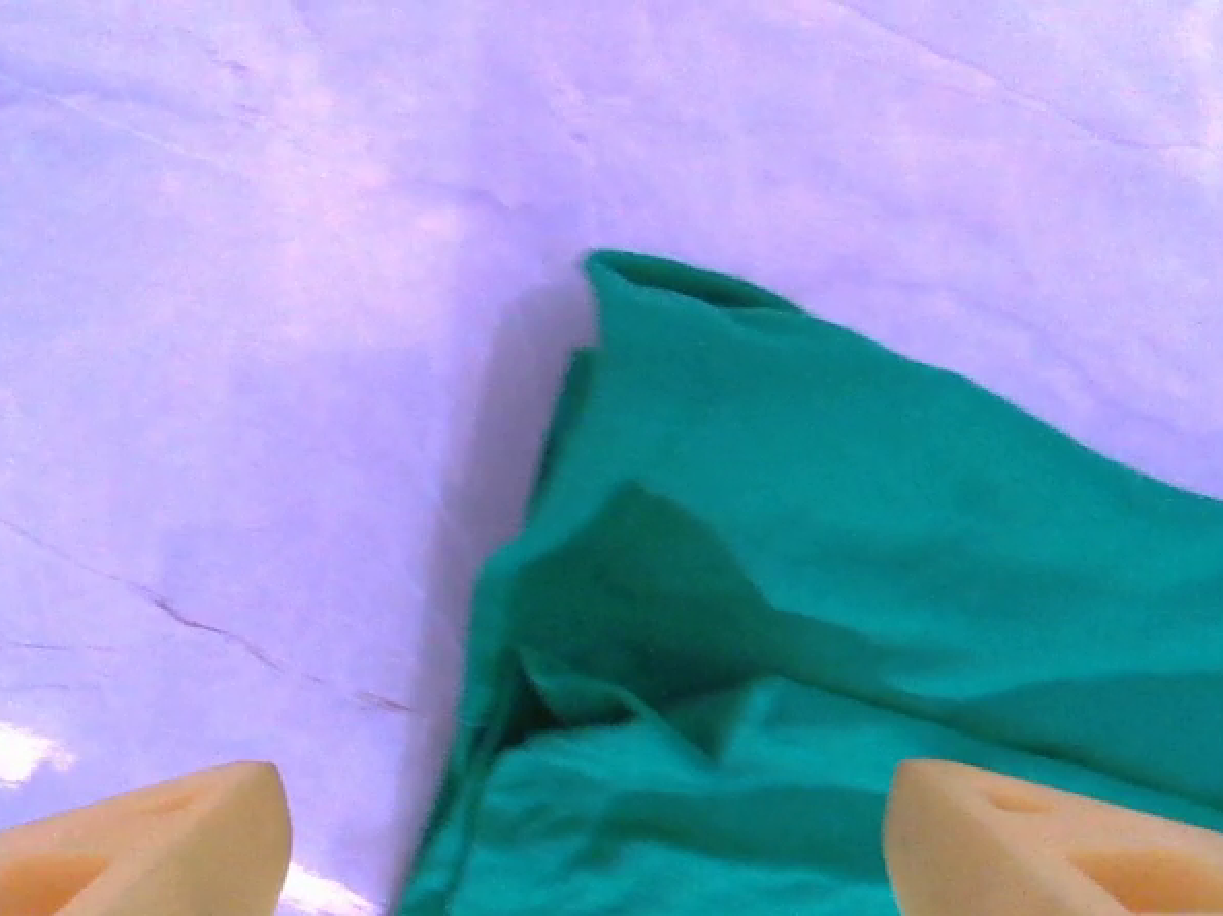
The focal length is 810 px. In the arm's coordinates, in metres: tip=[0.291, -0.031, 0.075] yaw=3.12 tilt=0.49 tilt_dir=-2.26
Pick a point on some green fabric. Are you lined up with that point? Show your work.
Green fabric: at (840, 599)
Going straight down, the gripper lands at: (486, 672)
Error right in the picture ≈ 0.070 m
Error up in the picture ≈ 0.010 m
Picture right, in the arm's axes = (cos(yaw), sin(yaw)) = (cos(3.12), sin(3.12)) = (-1.000, 0.022)
Picture up, in the arm's axes = (-sin(yaw), cos(yaw)) = (-0.022, -1.000)
Move = error right × picture right + error up × picture up = 0.070 × (-1.000, 0.022) + 0.010 × (-0.022, -1.000) = (-0.070, -0.008) m
Target = tip + move = (0.291, -0.031) + (-0.070, -0.008) = (0.221, -0.039) m
Length of the move = √((-0.070)² + (-0.008)²) = 0.070 m
Lined up (within 0.02 m)? 0.070 ≥ 0.02, so no
